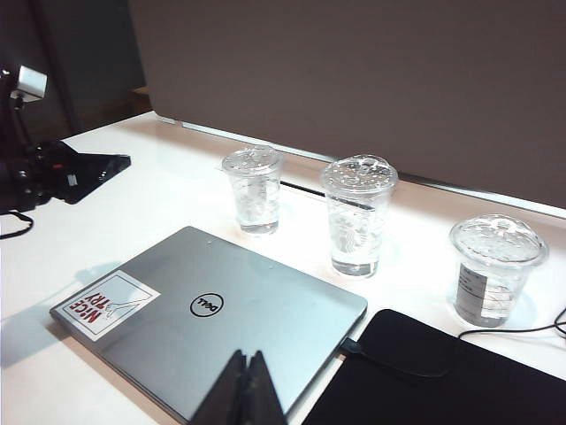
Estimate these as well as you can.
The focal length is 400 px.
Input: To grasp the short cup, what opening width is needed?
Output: 8.7 cm.
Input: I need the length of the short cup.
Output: 12.3 cm.
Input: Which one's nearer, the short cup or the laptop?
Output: The short cup.
